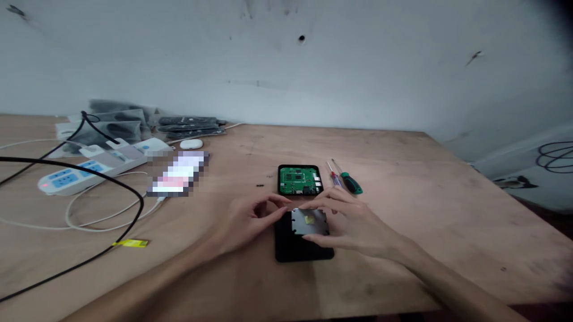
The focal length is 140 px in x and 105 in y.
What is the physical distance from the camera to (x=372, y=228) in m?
0.197

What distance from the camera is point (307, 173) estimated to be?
38.0cm

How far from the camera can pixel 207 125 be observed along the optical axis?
0.461 metres

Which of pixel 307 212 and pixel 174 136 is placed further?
pixel 174 136

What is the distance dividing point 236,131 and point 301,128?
248 millimetres

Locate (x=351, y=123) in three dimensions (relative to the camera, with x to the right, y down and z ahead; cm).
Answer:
(26.2, -20.2, 55.6)

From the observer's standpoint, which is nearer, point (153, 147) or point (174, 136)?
point (153, 147)

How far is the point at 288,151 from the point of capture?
443 millimetres

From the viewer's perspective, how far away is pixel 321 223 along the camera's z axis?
0.802ft

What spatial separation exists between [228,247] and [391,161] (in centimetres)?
52.2

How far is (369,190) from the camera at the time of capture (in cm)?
36.8

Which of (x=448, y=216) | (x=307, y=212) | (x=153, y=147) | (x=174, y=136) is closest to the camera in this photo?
(x=307, y=212)

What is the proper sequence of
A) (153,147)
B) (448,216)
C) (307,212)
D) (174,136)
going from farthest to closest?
(174,136), (153,147), (448,216), (307,212)

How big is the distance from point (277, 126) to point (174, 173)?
387 millimetres

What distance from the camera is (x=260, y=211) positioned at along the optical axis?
0.925ft

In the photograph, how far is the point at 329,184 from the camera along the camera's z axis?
369 millimetres

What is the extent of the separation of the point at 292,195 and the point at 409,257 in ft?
0.722

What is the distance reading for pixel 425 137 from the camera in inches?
24.05

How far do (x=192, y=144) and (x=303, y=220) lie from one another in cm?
40.0

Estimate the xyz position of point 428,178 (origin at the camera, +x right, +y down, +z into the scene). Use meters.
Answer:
(0.421, 0.063, 0.416)

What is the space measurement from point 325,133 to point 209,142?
41.3 cm

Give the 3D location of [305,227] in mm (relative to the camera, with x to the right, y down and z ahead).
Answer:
(33, 144, 235)
